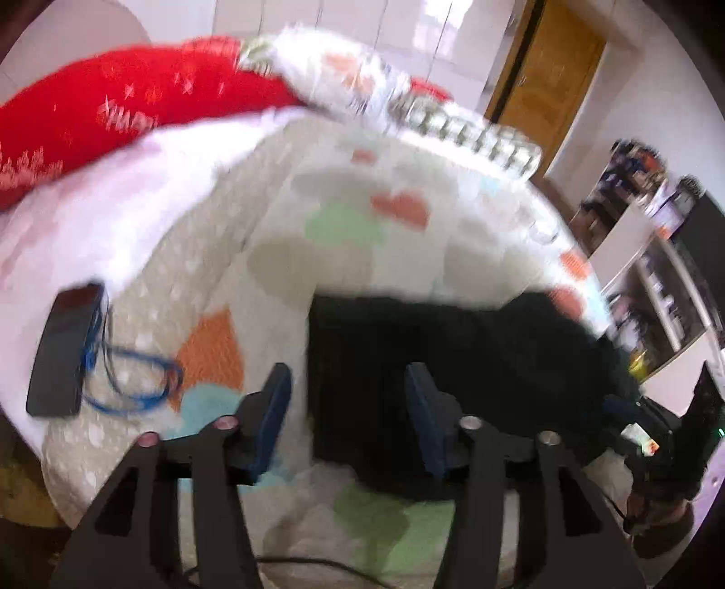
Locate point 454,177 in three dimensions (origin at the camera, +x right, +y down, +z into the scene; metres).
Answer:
(0.203, -0.228, 0.476)

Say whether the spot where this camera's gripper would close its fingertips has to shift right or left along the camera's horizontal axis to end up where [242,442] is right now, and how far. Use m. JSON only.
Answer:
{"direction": "left", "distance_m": 0.031}

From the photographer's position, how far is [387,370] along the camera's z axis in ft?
0.592

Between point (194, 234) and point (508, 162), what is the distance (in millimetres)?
719

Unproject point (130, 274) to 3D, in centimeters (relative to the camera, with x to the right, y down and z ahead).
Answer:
(-22.3, -2.2, 22.0)

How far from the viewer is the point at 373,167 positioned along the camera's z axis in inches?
16.43

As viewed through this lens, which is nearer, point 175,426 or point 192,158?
point 175,426

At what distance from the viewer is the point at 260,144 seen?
16.20 inches

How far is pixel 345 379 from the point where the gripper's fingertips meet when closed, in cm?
4.4

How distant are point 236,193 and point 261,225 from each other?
77mm

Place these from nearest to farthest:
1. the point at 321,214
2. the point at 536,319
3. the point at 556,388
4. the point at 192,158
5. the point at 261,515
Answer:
the point at 261,515
the point at 556,388
the point at 536,319
the point at 321,214
the point at 192,158

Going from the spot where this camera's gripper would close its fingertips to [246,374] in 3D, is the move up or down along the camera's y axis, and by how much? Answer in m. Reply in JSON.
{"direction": "down", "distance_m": 0.023}

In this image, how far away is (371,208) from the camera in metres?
0.353

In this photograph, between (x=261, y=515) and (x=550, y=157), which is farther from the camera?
(x=550, y=157)

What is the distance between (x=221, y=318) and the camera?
215 mm

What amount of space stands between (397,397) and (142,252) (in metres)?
0.287

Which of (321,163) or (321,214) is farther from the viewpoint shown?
(321,163)

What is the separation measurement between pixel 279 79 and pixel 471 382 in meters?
0.671

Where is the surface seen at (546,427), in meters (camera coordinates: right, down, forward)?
(0.176, 0.118, 0.183)

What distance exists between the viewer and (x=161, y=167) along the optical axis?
35.1 cm

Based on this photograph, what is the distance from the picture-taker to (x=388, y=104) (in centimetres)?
62.5

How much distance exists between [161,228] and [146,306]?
11.1 centimetres

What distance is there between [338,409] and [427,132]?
0.650m

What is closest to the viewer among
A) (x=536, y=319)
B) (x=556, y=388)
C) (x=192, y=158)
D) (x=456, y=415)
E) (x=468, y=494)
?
(x=468, y=494)

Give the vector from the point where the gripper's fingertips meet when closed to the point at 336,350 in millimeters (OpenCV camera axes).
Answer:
(-8, 0, 48)

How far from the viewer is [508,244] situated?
37.4 centimetres

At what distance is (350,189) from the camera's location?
0.372 meters
